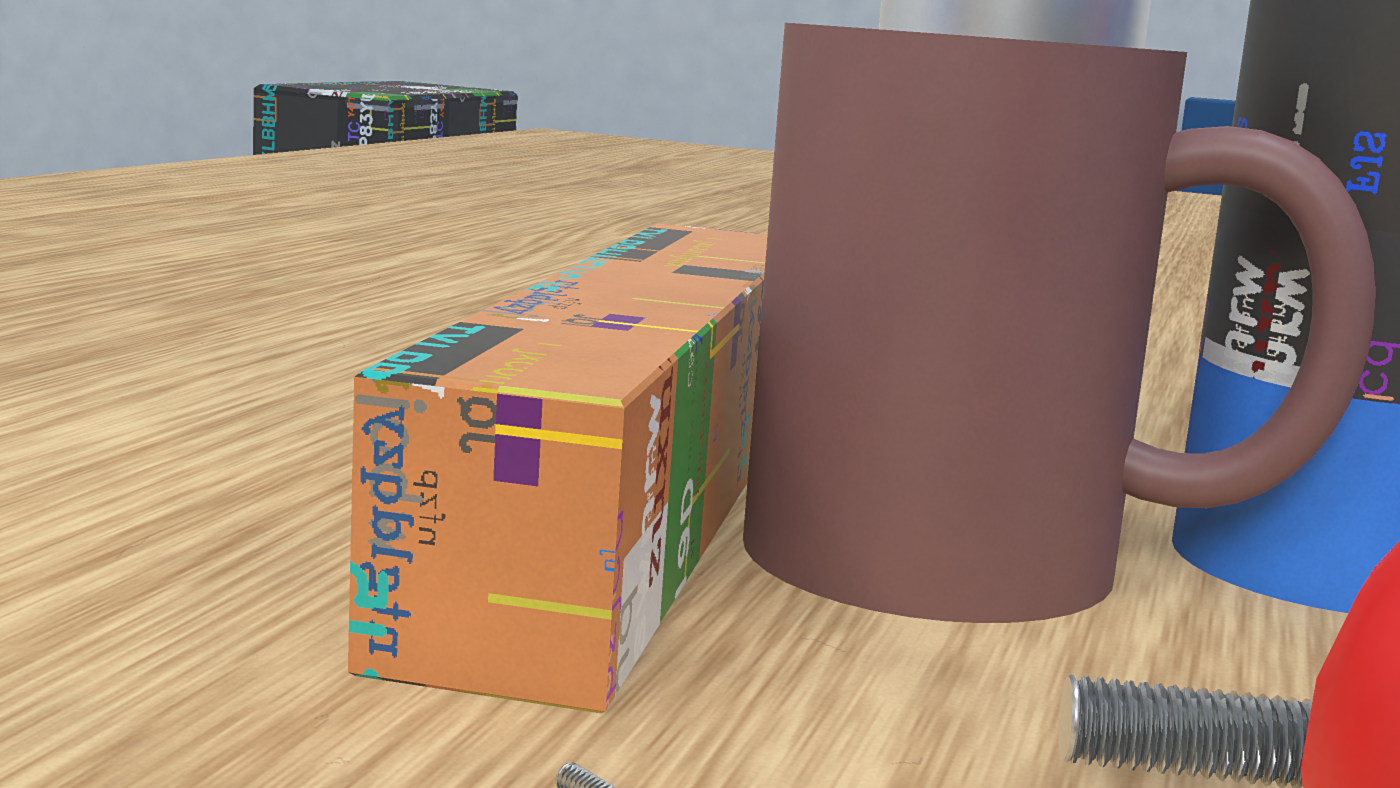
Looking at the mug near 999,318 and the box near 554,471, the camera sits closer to the box.
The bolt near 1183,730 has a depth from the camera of 8.1 inches.
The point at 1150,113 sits 10.4 inches from the camera.
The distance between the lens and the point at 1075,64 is 10.0 inches.
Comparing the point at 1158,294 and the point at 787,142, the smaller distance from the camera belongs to the point at 787,142.
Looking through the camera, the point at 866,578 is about 10.9 inches away.
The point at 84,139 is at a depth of 169.6 inches.
